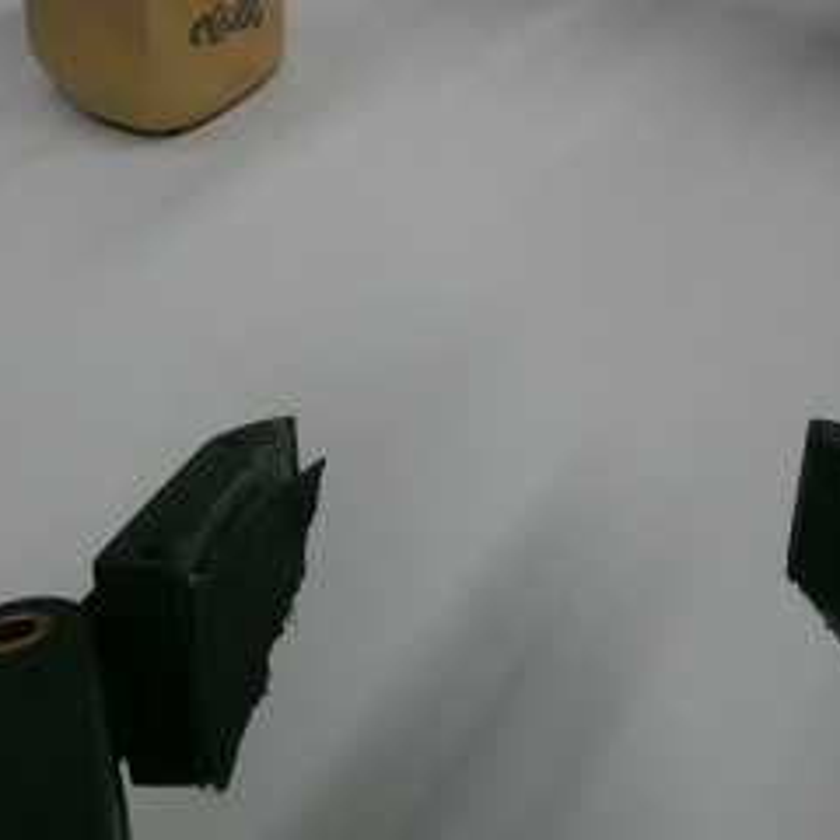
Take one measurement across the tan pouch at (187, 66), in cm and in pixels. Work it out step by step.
True span ≈ 7.4 cm
Edges: (43, 66), (274, 66)
Span in pixels = 274 − 43 = 231 px
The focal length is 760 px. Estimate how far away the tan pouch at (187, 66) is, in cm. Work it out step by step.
Depth = focal length × true span / span in pixels = 760 × 7.4 / 231 = 24.3 cm
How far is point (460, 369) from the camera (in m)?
0.22
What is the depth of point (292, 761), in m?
0.16
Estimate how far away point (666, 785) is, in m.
0.17
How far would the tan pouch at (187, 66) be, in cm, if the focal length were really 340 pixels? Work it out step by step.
Depth = focal length × true span / span in pixels = 340 × 7.4 / 231 = 10.9 cm
